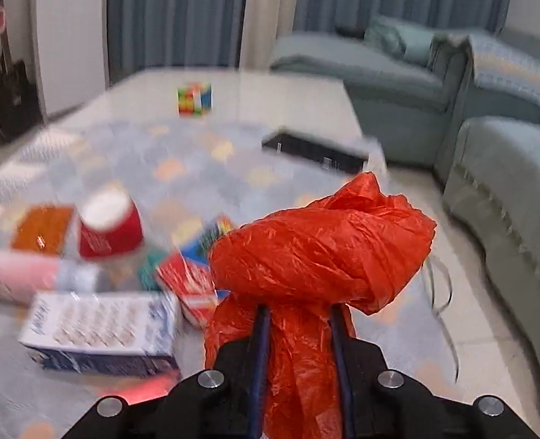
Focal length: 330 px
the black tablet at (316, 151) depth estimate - 20.6 in
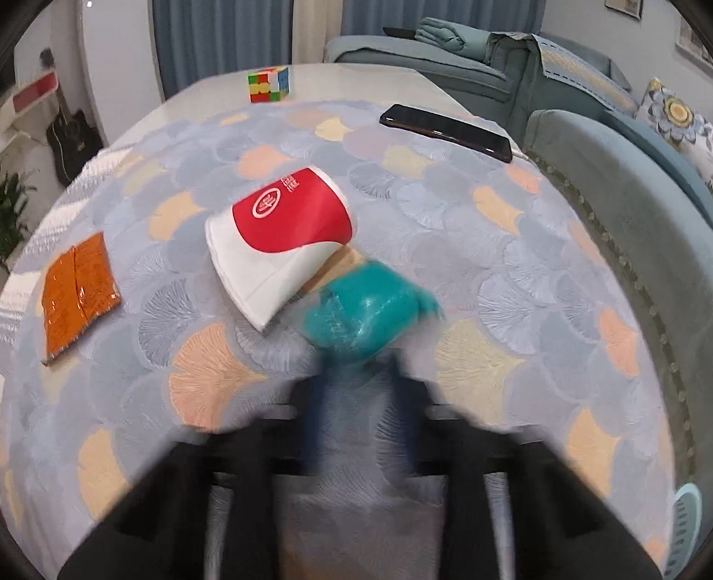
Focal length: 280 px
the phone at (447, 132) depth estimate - 11.2 in
